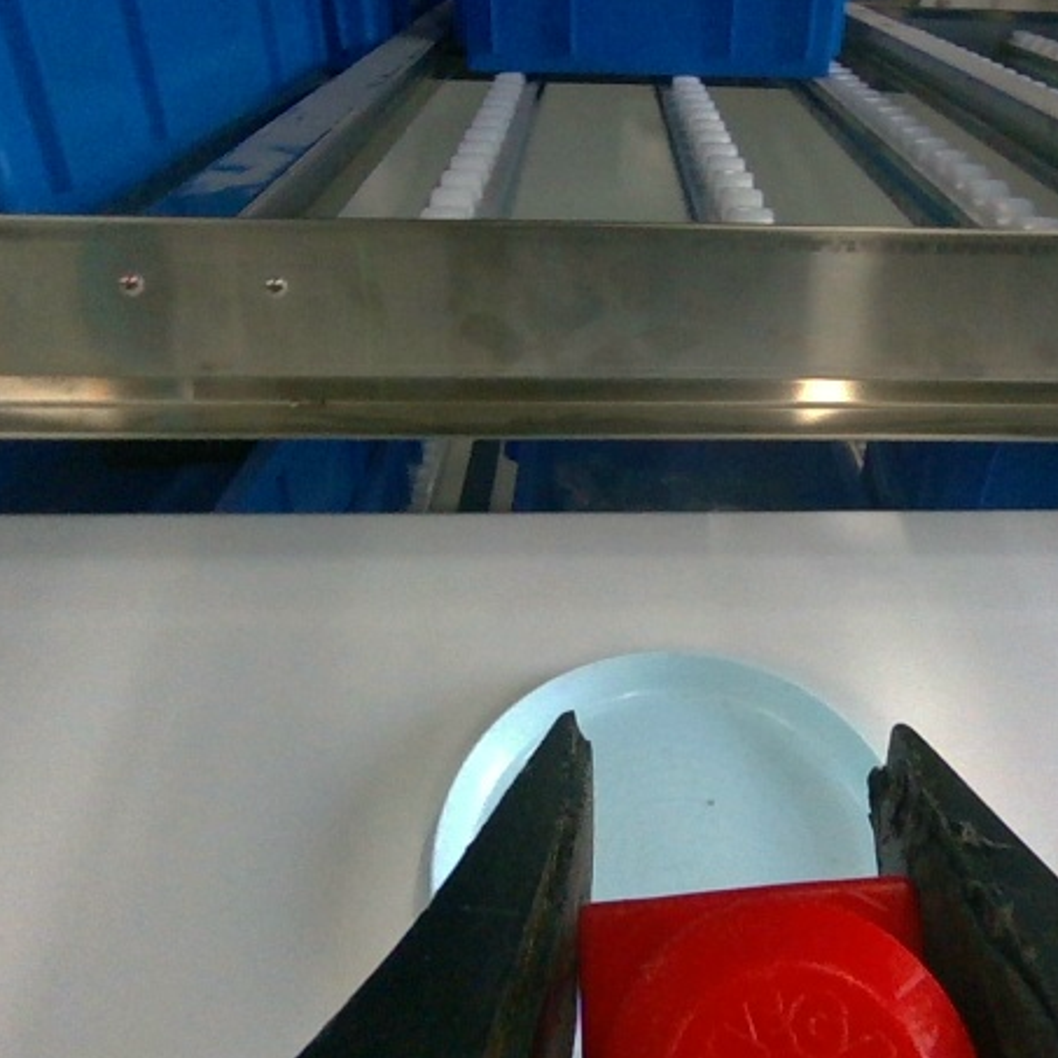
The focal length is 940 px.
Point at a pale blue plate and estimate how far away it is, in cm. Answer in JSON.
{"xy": [655, 669], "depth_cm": 41.9}
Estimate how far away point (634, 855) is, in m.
0.367
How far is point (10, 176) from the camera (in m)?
0.354
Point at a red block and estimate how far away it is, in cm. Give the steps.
Position in the image: (783, 984)
Opposite edges: (580, 977), (935, 977)
Size in pixels = 935 - 580 = 355 px
True size ≈ 2.8 cm
Depth = focal length × true size / size in pixels = 940 × 2.8 / 355 = 7.4 cm
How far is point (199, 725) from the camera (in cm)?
40.8
